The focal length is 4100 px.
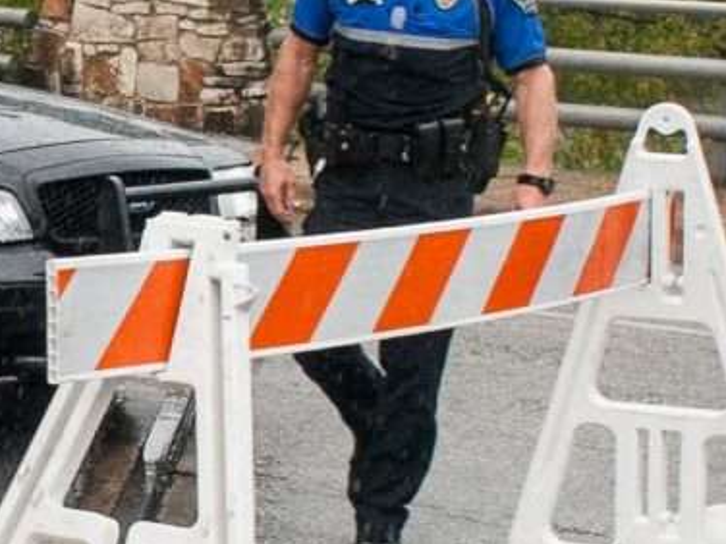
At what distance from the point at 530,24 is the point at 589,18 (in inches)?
1260

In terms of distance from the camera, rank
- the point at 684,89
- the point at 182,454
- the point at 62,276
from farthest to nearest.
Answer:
the point at 684,89 → the point at 182,454 → the point at 62,276

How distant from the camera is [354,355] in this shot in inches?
394

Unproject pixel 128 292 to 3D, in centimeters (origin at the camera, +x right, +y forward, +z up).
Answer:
(-41, 720, -4)

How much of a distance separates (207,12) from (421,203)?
14546mm

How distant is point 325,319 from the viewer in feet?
27.0

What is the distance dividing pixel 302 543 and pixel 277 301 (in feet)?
8.23

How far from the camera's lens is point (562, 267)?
9.45 metres

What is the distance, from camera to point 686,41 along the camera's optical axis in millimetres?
42007

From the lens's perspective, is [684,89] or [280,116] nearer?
[280,116]

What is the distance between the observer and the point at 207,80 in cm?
2420

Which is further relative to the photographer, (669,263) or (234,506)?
(669,263)

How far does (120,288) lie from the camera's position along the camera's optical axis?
7.19 m

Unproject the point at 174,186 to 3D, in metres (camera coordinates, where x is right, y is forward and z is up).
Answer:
(-0.43, 9.44, 0.20)

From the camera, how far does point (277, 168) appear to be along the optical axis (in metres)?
10.1

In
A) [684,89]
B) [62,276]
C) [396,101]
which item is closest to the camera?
[62,276]

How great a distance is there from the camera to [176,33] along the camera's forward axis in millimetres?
24282

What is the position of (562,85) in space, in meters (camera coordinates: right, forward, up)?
(1.68, 34.35, 1.56)

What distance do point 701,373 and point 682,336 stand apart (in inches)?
42.4

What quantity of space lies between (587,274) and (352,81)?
2.49ft

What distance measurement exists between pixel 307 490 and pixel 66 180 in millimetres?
1082

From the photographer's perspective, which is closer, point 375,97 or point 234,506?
point 234,506

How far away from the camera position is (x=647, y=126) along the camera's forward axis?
32.1 ft
